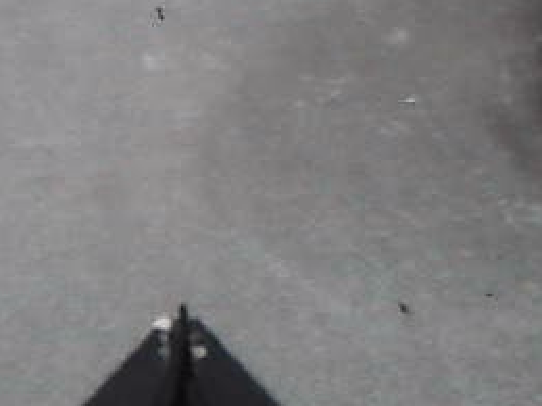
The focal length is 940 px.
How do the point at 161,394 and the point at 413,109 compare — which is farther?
the point at 413,109

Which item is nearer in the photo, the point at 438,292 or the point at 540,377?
the point at 540,377

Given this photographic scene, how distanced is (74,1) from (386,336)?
0.320 meters

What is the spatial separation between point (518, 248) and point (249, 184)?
0.341 feet

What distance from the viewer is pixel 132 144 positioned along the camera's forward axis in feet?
1.331

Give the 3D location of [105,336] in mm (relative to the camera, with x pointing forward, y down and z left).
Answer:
(310, 44, 55)

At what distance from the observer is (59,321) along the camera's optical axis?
0.316 m

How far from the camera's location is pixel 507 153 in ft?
1.268

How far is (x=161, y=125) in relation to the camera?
41.7cm

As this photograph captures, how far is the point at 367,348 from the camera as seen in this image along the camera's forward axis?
0.301m

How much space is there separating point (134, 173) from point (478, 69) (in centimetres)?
16.8

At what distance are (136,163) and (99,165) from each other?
0.016m

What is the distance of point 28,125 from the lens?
0.424 meters

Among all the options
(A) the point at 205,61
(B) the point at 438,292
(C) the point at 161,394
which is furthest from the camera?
(A) the point at 205,61

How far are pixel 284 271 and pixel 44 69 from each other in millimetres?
201

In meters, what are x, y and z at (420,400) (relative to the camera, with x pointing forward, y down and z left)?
(0.283, 0.057, -0.043)

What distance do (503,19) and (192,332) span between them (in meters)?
0.390

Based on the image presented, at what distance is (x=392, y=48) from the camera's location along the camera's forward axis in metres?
0.465

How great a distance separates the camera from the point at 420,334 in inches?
12.00

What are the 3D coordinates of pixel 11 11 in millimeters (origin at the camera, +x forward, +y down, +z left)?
(533, -111, 150)

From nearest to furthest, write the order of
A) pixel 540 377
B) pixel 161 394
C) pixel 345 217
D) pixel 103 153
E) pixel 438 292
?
pixel 161 394, pixel 540 377, pixel 438 292, pixel 345 217, pixel 103 153

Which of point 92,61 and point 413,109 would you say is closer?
point 413,109

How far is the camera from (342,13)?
1.646ft
